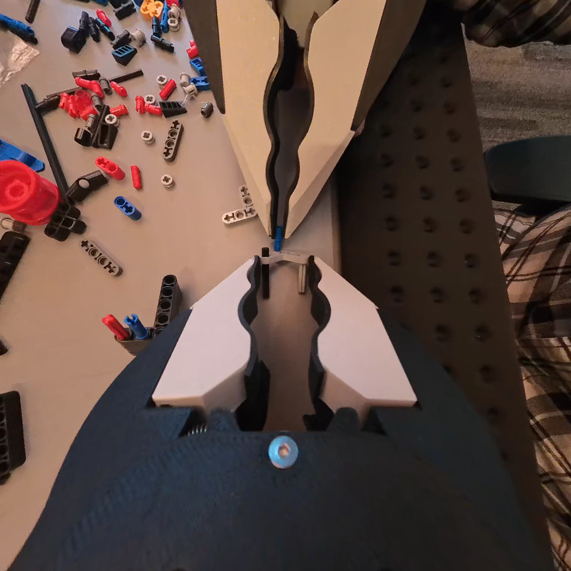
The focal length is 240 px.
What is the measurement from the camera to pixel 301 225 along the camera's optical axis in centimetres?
16.2

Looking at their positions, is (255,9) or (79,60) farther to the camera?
(79,60)

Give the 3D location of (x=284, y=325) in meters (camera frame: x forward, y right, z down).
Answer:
(0.150, -0.001, 0.025)

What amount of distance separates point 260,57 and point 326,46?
0.086 feet

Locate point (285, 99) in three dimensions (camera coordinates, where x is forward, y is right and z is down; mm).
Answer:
(178, 0, -138)

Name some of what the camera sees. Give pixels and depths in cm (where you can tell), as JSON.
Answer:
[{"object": "grey axle", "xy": [302, 279], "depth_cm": 15.0}, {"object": "pin", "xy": [278, 239], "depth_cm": 14.7}, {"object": "light grey angled beam", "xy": [285, 255], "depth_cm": 14.8}, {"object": "dark perforated strip", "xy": [417, 216], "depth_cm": 14.6}, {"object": "black axle", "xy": [265, 275]}]

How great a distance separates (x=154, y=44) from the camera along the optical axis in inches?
7.02

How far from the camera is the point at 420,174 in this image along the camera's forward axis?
0.498ft

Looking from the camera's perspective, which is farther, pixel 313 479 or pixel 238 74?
pixel 238 74

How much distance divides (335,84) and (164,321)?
0.447 ft

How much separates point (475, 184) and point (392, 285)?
3.56 inches

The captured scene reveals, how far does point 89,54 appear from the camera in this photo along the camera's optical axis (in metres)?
0.17

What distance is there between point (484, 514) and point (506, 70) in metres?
1.85

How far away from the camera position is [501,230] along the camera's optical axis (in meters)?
0.28

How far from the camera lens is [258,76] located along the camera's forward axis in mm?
101

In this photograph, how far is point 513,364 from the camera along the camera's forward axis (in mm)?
134

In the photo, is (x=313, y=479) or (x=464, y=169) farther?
(x=464, y=169)

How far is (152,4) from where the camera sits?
7.08 inches
